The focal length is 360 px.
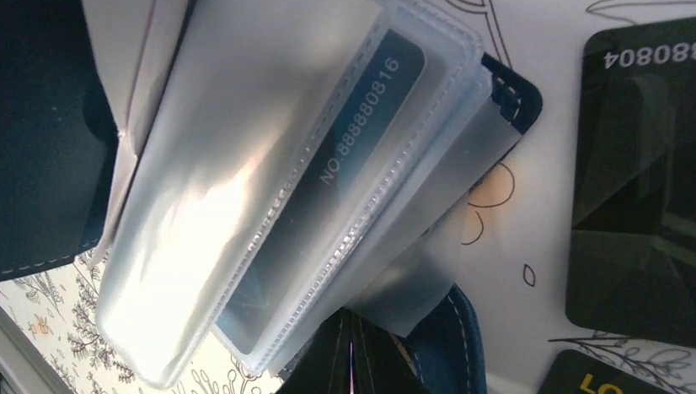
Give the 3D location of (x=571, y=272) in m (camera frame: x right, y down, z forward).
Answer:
(0.043, 0.015, 0.069)

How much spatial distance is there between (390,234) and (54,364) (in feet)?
0.762

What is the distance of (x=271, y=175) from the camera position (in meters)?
0.070

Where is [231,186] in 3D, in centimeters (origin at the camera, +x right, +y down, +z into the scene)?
(-2.2, -0.2, 6.8)

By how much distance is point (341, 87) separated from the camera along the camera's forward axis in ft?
0.218

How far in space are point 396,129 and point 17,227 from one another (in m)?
0.081

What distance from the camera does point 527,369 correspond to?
0.254 ft

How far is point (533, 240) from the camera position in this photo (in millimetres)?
72

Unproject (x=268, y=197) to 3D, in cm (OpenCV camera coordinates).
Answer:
(-1.6, 0.0, 7.1)

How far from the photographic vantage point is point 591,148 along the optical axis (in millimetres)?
65

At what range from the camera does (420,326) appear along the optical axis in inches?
3.31

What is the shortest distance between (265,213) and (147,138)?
0.029 metres

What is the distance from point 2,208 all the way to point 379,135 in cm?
7.5

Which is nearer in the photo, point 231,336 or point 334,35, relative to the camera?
point 334,35

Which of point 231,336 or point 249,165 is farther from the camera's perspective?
point 231,336

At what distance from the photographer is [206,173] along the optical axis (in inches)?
2.70

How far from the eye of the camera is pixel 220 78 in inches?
2.52

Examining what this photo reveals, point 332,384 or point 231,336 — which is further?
point 231,336

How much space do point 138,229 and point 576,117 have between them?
0.088m

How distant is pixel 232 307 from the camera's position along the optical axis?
9.6 cm
